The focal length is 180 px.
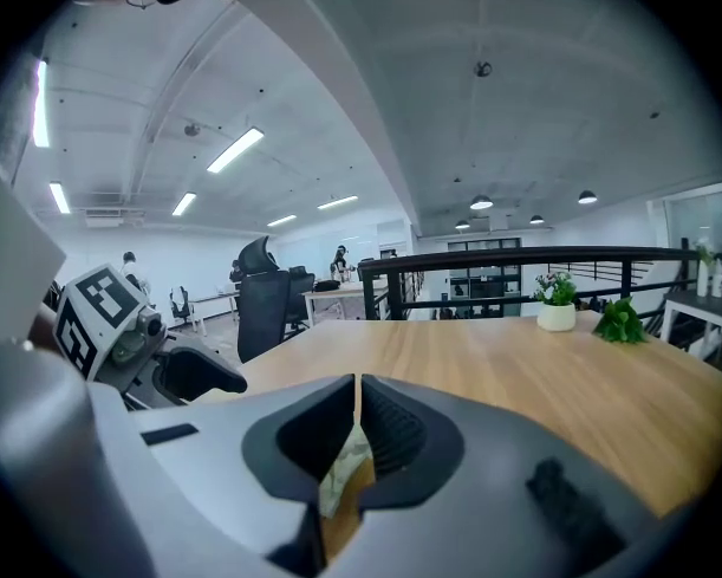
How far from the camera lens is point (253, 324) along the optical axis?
835 millimetres

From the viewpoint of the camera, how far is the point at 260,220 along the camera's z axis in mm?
5857

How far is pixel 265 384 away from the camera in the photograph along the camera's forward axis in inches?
13.45

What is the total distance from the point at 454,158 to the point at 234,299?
22.430 ft

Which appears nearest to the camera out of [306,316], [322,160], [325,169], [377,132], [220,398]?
[220,398]

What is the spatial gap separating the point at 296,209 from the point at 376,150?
5014mm

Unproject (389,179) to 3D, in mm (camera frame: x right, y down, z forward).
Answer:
(395, -1518, 2225)

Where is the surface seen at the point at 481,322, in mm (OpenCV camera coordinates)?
(436, 120, 573)

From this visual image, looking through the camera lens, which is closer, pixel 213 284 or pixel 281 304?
pixel 281 304

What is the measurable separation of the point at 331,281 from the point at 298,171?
365.8 cm

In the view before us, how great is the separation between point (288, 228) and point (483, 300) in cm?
629.7

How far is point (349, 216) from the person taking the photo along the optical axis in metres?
5.396

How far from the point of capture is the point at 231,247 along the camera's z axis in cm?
500.7

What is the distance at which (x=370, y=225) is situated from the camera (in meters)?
5.266

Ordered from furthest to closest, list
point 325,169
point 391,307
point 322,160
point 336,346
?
1. point 325,169
2. point 322,160
3. point 391,307
4. point 336,346

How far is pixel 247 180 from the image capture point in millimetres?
3733

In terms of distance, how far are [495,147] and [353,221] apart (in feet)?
13.853

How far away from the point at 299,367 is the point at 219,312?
18.614 feet

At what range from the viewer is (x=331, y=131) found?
9.096ft

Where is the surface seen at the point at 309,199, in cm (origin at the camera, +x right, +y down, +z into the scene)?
(-171.0, -297.3, 540.3)

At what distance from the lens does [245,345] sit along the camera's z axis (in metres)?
0.874

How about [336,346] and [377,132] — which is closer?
[336,346]
